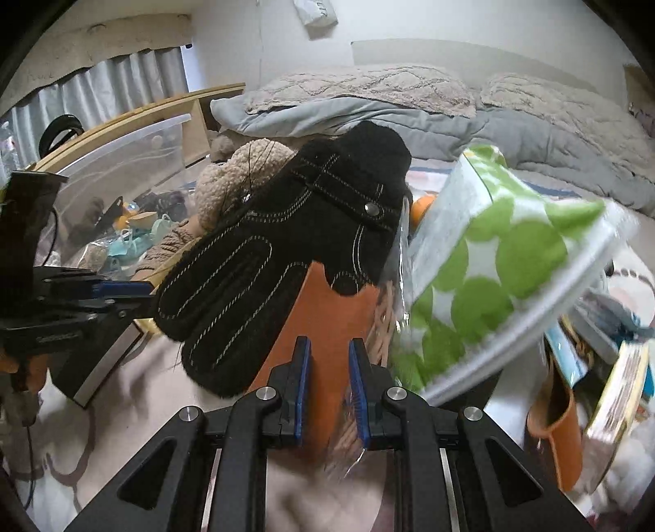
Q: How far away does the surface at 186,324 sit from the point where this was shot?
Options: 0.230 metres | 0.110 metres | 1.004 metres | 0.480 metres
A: 0.110 metres
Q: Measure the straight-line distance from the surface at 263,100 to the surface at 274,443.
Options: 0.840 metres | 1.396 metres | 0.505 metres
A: 0.840 metres
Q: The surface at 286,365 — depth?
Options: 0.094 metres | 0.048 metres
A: 0.094 metres
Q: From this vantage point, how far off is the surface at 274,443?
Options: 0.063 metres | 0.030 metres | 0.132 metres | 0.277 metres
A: 0.063 metres
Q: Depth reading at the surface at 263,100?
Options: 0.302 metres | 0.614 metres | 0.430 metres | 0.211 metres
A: 0.614 metres
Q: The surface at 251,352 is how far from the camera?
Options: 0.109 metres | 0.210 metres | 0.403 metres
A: 0.109 metres
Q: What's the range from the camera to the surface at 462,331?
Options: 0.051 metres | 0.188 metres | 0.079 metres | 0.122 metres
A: 0.079 metres
